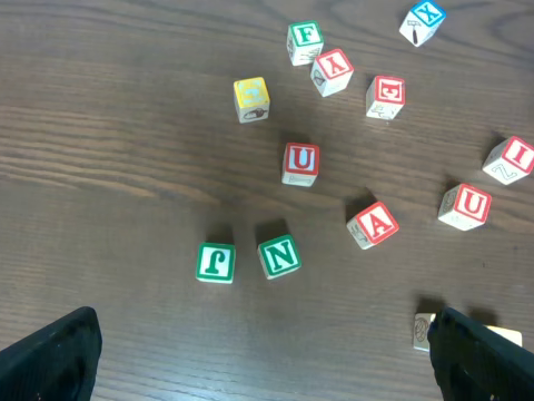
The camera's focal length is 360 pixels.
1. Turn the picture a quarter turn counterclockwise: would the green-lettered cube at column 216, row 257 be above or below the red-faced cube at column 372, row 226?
below
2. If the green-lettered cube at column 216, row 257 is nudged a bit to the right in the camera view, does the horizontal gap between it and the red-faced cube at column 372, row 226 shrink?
yes
